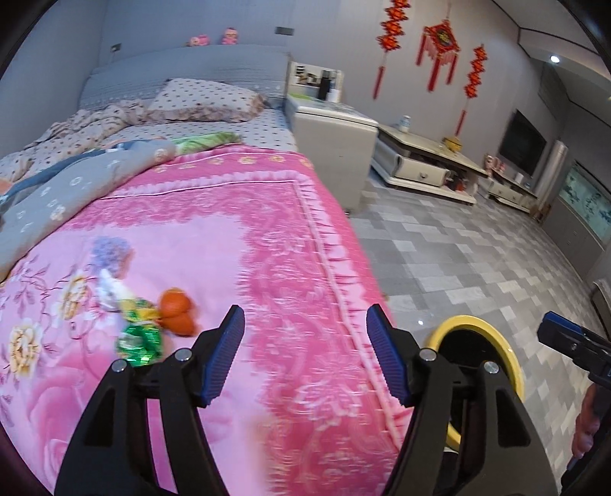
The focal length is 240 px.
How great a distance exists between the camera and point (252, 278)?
1.017 ft

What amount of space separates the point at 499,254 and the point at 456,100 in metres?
1.880

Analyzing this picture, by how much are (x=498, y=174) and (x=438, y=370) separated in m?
3.955

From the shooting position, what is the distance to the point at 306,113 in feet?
3.384

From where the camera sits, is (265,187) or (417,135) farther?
(417,135)

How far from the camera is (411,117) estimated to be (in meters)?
2.126

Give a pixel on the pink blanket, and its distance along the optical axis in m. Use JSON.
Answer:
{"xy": [237, 237], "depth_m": 0.369}

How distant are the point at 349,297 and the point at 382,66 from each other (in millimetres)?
2442

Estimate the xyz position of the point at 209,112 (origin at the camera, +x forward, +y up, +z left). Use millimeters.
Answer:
(1193, 840, 607)

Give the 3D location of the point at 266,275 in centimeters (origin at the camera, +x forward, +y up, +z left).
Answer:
(31.8, -3.8, 5.5)

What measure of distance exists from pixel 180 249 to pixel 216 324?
15.4 cm

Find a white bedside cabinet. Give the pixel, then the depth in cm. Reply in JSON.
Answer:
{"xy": [332, 145], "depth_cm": 113.0}

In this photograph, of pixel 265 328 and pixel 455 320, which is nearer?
pixel 265 328

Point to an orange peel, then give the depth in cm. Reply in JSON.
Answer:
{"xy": [176, 311], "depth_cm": 23.2}

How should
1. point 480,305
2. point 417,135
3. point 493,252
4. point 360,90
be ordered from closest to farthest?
point 480,305 < point 493,252 < point 360,90 < point 417,135

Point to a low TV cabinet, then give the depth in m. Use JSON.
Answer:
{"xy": [424, 164], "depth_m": 1.798}

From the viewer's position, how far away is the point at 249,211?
42.4cm

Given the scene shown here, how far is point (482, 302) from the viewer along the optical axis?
106.7 cm

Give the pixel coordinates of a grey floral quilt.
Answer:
(57, 195)

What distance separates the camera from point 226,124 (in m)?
1.162

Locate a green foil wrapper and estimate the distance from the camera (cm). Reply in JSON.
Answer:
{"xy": [139, 342], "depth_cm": 18.8}

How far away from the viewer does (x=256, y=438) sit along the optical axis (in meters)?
0.158

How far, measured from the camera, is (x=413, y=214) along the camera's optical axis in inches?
65.72
